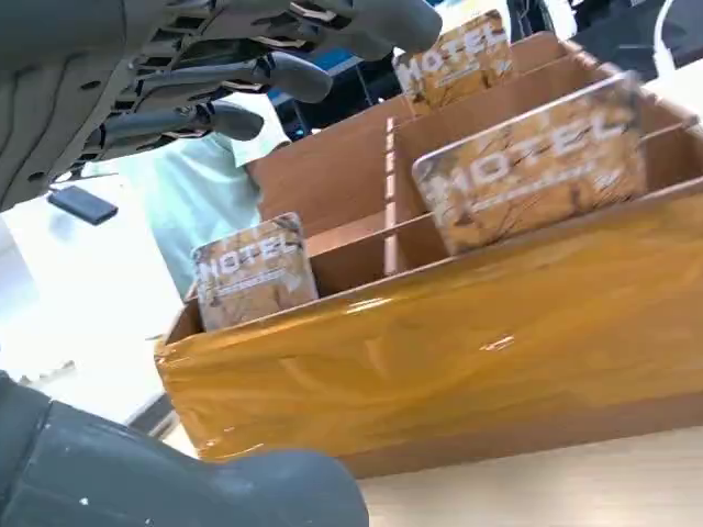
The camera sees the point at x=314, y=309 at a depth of 16.1 centimetres.
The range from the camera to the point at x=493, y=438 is 15.9 centimetres.
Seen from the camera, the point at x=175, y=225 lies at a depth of 86.2 centimetres.
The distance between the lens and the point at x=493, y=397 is 15.5 centimetres.
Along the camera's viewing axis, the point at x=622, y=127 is 12.1 centimetres out.
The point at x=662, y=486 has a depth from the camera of 12.9 centimetres.
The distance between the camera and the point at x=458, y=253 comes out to 14.8 centimetres.
